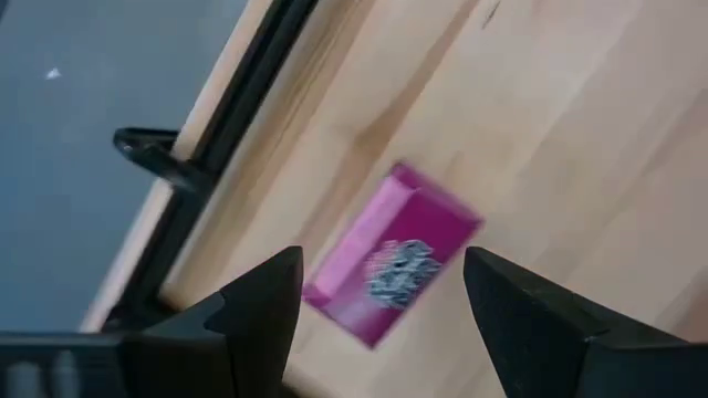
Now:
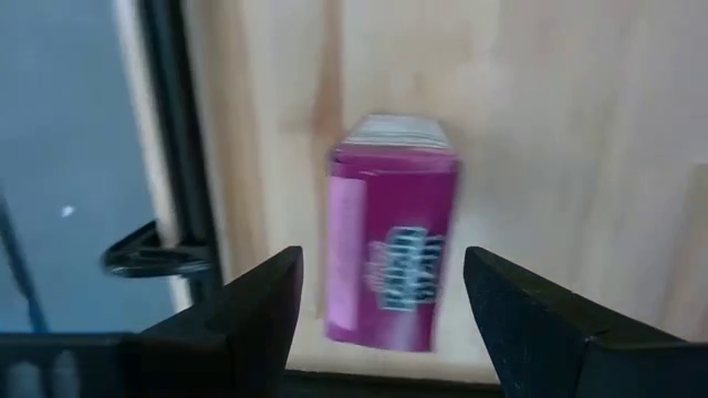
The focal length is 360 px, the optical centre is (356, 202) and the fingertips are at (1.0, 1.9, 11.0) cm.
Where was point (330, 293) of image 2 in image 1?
[331, 259]
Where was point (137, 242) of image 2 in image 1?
[154, 138]
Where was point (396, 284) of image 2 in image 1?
[385, 281]
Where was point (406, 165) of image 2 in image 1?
[445, 201]
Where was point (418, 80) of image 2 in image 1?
[457, 157]
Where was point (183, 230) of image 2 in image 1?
[199, 152]
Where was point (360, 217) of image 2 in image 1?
[392, 217]
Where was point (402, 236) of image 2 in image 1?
[412, 248]
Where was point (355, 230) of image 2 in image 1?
[382, 224]
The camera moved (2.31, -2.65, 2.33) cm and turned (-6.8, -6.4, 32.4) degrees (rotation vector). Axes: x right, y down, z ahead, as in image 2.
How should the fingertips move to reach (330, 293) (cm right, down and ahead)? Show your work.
Match in image 1: (331, 259)
Lens distortion: small
Without the rotation = (331, 259) rotated by (6.8, 6.4, -32.4) degrees = (392, 211)
Parallax in y = 211 - 293 = -82 px
Pixels from centre = 211 - 202 = 9 px
Depth = (focal length × move down - pixels from centre × move ahead) / parallax = (360 × (-2.65) - 9 × 2.33) / (-82) = (-954 - 20.97) / (-82) = -974.97 / (-82) = 11.9 cm
Right of the camera = (x - centre x) × depth / focal length = (330 - 356) × 11.9 / 360 = -0.9 cm
Down from the camera = (y - centre y) × depth / focal length = (293 - 202) × 11.9 / 360 = 3.0 cm
From the fingertips = (right, down, depth) - fingertips = (-0.9, 3.0, 11.9) - (1.0, 1.9, 11.0) = (-1.9, 1.1, 0.9) cm
Is that point where the fingertips would close? maybe
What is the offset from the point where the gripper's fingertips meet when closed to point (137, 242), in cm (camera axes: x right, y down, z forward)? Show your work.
Match in image 1: (154, 138)
Lens distortion: small
Without the rotation = (154, 138) rotated by (6.8, 6.4, -32.4) degrees = (187, 203)
Parallax in x = 187 - 137 = 50 px
Pixels from centre = 187 - 356 = -169 px
Depth = (focal length × move right - pixels from centre × move ahead) / parallax = (360 × 2.31 - (-169) × 2.33) / 50 = (831.6 - (-393.77)) / 50 = 1225.37 / 50 = 24.5 cm
Right of the camera = (x - centre x) × depth / focal length = (137 - 356) × 24.5 / 360 = -14.9 cm
Down from the camera = (y - centre y) × depth / focal length = (242 - 202) × 24.5 / 360 = 2.7 cm
From the fingertips = (right, down, depth) - fingertips = (-14.9, 2.7, 24.5) - (1.0, 1.9, 11.0) = (-15.9, 0.8, 13.5) cm
Is that point where the fingertips would close? no
